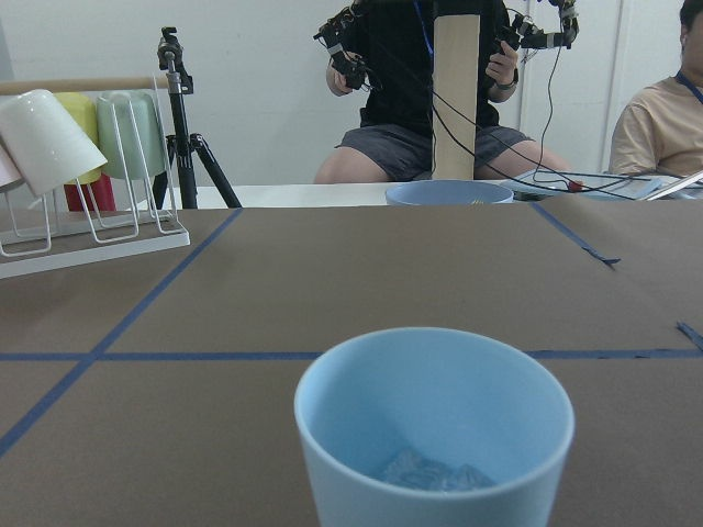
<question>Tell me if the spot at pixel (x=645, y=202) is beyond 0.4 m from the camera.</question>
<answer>Yes.</answer>
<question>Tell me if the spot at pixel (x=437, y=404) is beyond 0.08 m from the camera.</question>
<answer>Yes.</answer>
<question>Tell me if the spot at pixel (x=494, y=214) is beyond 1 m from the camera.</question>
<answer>No.</answer>
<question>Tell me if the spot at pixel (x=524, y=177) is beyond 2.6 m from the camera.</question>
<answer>No.</answer>
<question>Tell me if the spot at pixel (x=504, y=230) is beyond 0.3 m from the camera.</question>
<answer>Yes.</answer>
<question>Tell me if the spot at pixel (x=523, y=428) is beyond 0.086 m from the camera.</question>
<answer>Yes.</answer>
